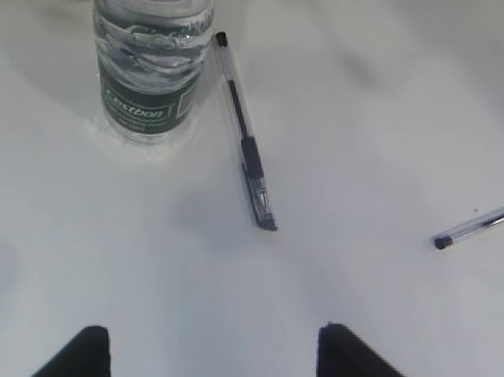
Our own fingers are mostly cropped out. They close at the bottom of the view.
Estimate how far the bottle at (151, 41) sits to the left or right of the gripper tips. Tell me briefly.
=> About 2.9cm left.
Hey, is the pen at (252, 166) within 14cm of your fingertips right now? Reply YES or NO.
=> NO
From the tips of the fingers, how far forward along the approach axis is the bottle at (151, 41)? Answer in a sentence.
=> It's 15.2cm.
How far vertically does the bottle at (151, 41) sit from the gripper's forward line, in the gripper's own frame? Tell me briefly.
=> Just 7.0cm up.
